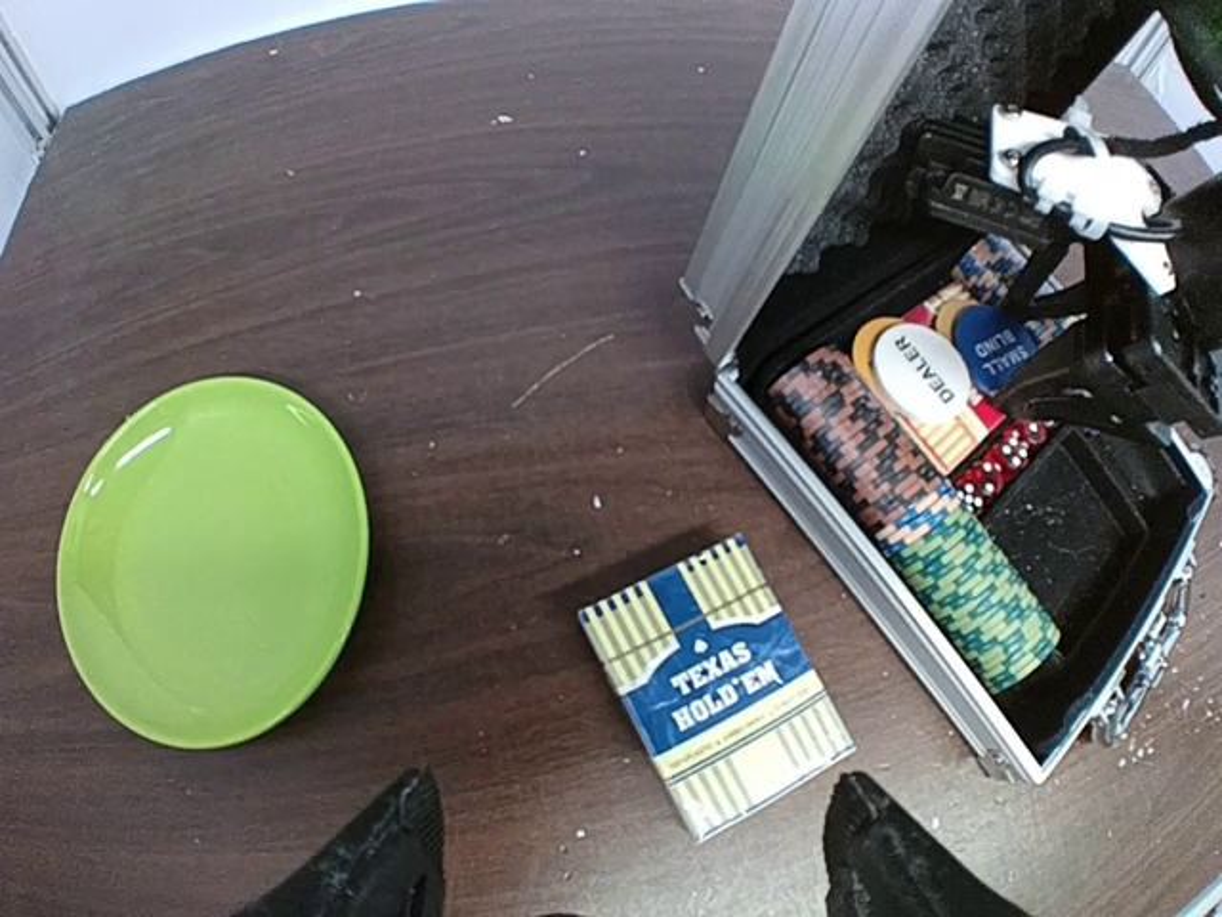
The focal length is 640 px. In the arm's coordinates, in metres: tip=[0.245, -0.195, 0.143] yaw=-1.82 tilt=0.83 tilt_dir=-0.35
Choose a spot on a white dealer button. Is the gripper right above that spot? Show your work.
White dealer button: pixel (919, 363)
Spot straight below the gripper: (593, 770)
Offset right in the picture ≈ 0.132 m
Offset up in the picture ≈ 0.156 m
Picture right, in the arm's axes = (cos(yaw), sin(yaw)) = (cos(-1.82), sin(-1.82)) = (-0.247, -0.969)
Picture up, in the arm's axes = (-sin(yaw), cos(yaw)) = (0.969, -0.247)
Move = offset right * picture right + offset up * picture up = 0.132 * (-0.247, -0.969) + 0.156 * (0.969, -0.247) = (0.119, -0.166) m
New position = tip + move = (0.245, -0.195) + (0.119, -0.166) = (0.364, -0.361) m
Length of the move = sqrt(0.119^2 + (-0.166)^2) = 0.204 m
Lined up (within 0.02 m)? 0.204 >= 0.02, so no
